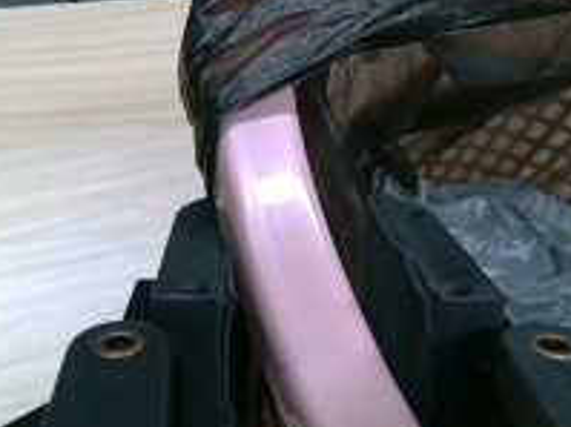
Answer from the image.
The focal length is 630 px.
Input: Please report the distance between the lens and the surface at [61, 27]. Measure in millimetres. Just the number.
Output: 423
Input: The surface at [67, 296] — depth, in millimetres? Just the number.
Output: 330
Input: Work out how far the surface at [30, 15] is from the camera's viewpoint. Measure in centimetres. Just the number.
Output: 42.2
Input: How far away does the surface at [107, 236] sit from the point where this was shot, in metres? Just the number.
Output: 0.353
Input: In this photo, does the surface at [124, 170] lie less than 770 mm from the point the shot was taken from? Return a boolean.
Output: True
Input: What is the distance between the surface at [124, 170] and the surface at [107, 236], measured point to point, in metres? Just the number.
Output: 0.047
